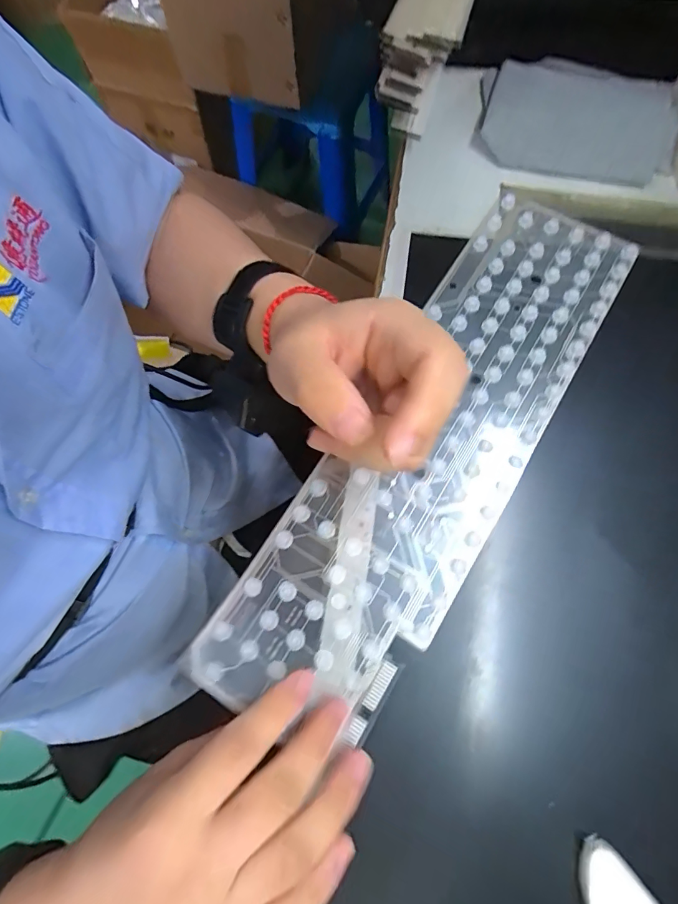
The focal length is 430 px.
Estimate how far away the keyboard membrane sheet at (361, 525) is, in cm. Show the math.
Opposite edges: (574, 218), (235, 711)
Physical size: about 38.8 cm
Size in the image = sqrt((574 - 235)^2 + (711 - 218)^2) = 598 px
Depth = focal length * physical size / size in the image = 430 * 38.8 / 598 = 27.9 cm
